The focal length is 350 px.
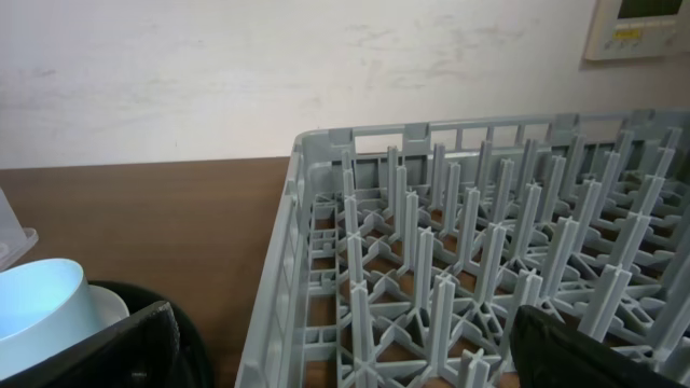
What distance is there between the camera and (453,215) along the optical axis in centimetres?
38.4

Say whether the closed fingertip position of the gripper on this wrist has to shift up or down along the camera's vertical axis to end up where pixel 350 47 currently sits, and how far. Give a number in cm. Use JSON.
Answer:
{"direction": "up", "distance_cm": 26.0}

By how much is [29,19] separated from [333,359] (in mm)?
687

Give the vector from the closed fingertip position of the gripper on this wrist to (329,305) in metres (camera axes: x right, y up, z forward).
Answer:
(-0.011, -0.067, 0.221)

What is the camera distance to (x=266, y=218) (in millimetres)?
467

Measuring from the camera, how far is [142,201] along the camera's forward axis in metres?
0.530

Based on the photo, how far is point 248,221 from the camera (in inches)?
18.19

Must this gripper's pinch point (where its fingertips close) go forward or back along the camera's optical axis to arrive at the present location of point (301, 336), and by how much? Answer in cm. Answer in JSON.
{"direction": "forward", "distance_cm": 17.2}

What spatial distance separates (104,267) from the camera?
395mm

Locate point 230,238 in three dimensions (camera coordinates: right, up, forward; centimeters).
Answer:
(-13.8, -5.6, 43.0)

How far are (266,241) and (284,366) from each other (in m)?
0.226

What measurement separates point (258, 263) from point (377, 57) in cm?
36.4

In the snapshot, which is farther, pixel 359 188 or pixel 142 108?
pixel 142 108

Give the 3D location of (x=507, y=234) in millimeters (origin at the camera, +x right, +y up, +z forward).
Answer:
(178, -44, 375)

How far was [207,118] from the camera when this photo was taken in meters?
0.608

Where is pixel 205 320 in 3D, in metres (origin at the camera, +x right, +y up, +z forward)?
(-0.125, -0.117, 0.319)

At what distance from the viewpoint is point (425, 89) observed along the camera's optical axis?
22.33 inches

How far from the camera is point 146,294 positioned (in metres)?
0.325

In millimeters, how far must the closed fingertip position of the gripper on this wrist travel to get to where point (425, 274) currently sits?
191

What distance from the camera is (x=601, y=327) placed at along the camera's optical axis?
0.754 ft

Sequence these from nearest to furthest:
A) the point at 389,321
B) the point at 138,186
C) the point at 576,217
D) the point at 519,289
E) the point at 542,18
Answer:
1. the point at 519,289
2. the point at 389,321
3. the point at 576,217
4. the point at 542,18
5. the point at 138,186

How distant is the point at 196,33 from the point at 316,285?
44.7 centimetres

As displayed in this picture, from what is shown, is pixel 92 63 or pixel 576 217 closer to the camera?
pixel 576 217

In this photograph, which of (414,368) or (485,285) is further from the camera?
(485,285)

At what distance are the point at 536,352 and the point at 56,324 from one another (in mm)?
262

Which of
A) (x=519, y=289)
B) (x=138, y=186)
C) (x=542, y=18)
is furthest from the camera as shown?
(x=138, y=186)

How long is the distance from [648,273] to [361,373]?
11.36 inches
